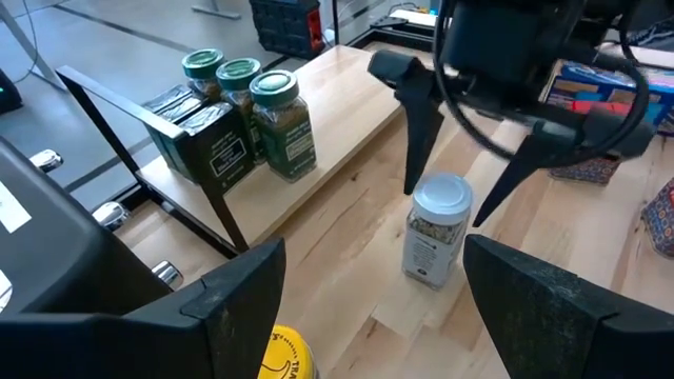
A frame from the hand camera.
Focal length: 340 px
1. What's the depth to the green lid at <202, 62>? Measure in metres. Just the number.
0.353
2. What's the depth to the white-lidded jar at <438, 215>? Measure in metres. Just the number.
0.251
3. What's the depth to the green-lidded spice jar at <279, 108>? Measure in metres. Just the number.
0.316
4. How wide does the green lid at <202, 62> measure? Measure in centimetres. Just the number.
4.2
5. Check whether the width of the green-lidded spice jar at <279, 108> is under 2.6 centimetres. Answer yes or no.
No.
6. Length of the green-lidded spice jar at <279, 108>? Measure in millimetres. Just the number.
114
